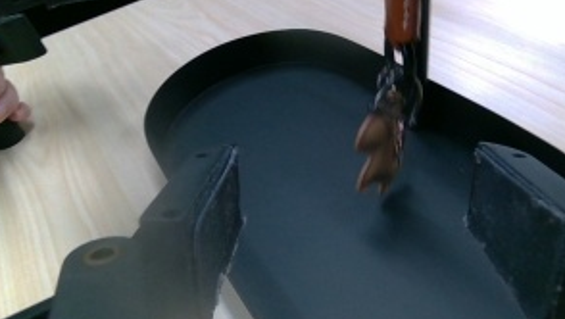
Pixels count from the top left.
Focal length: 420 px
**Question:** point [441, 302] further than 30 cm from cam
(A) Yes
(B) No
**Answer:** B

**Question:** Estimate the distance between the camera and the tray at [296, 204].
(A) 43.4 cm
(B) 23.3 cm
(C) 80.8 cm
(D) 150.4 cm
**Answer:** B

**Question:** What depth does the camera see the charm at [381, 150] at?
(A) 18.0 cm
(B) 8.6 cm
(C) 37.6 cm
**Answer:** A

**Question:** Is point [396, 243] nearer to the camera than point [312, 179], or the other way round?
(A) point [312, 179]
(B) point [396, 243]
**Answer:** B

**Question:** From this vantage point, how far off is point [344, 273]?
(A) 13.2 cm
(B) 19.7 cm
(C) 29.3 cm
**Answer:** B

